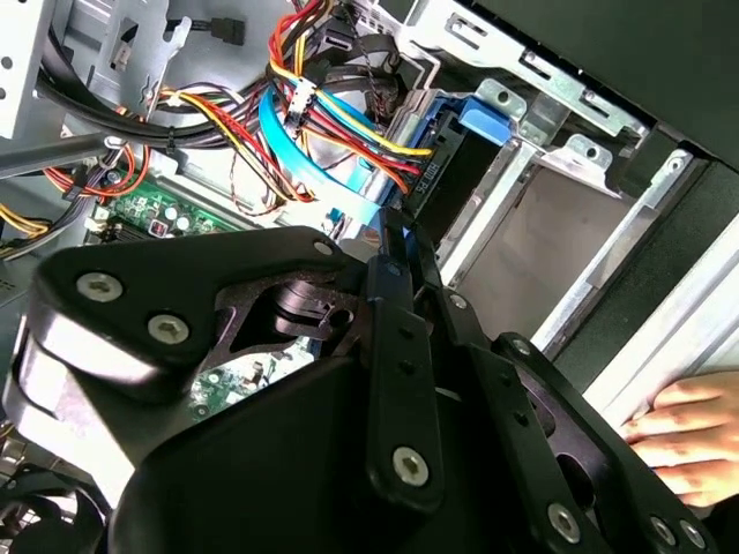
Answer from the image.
From pixel (656,289), how far is pixel (595,403) in inches? Roughly is fine. Answer: 11 inches
Determine the distance from pixel (651,155) to pixel (129,192). In inches, please. Roughly is fine. Answer: 12 inches
How far back from the lens is pixel (595,403) in inches? Roughly is fine. Answer: 15 inches
Is pixel (656,289) located more distant from the camera compared to pixel (661,102)? Answer: yes
Along the viewing direction, how far away is pixel (651,155) in inches? Roughly is fine. Answer: 6 inches
need distance pixel (661,102) to pixel (515,227)
In inches, please. Roughly is fine. Answer: 6 inches
Find how much deeper pixel (129,192) is than pixel (215,435) in this image. In inches, please. Roughly is fine. Answer: 9 inches
how far away is pixel (515,227) from the camera in this shot
In inches, please. Roughly is fine. Answer: 11 inches
